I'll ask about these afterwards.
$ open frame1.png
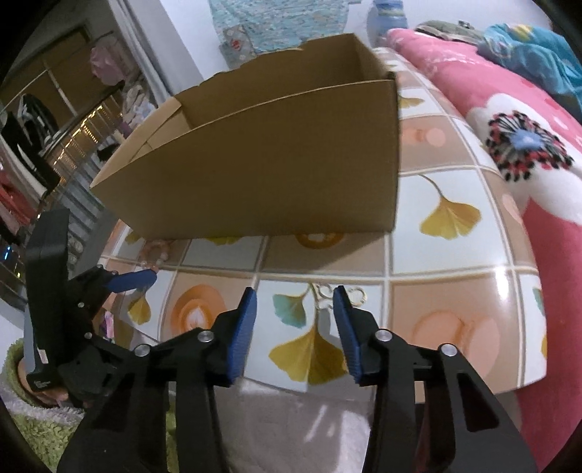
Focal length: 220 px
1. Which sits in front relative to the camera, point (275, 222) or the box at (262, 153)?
The box at (262, 153).
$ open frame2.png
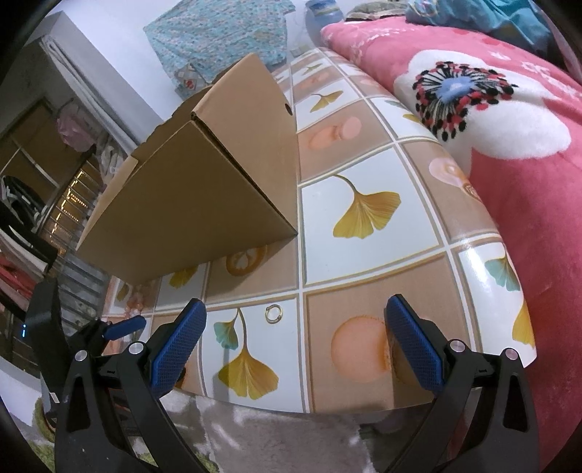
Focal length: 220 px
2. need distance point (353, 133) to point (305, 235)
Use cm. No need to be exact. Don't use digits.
Eleven centimetres.
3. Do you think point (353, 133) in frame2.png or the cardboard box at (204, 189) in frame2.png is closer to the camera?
The cardboard box at (204, 189) in frame2.png.
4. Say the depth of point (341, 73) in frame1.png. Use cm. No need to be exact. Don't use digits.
Twenty-three centimetres.
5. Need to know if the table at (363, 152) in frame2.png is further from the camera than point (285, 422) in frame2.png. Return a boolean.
True
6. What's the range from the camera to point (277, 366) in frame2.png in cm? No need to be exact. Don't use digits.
Twelve centimetres.
